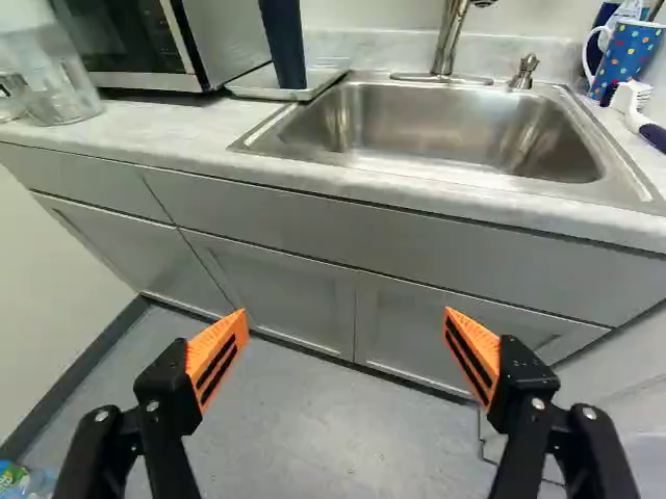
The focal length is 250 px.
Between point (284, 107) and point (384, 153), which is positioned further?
point (384, 153)

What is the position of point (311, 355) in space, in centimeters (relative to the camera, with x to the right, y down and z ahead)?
(-12.8, 39.5, 102.3)

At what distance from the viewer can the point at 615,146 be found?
39.4 cm

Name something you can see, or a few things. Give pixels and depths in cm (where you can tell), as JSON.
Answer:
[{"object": "steel sink", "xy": [437, 125], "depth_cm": 67.6}, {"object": "brush", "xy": [633, 109]}, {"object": "dark blue cup", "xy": [284, 41], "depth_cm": 53.3}, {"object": "spotted blue mug", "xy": [631, 52]}, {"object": "pale tray", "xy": [241, 85], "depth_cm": 57.7}]

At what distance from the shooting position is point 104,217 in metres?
0.674

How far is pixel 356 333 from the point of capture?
0.749 m

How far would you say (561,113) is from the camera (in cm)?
51.5

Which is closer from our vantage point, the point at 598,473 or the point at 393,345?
the point at 598,473

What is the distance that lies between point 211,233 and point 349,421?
767mm

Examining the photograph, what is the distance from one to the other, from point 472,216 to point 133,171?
0.617 meters

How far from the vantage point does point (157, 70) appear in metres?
0.553

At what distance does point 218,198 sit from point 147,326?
3.314 feet

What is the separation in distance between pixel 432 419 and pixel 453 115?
38.14 inches

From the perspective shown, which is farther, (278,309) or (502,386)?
(278,309)

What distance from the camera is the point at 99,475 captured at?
3.19 inches

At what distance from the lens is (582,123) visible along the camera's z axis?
0.462 meters

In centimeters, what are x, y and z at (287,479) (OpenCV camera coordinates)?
(-17.1, 68.9, 76.6)

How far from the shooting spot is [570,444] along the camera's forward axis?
10.1 cm
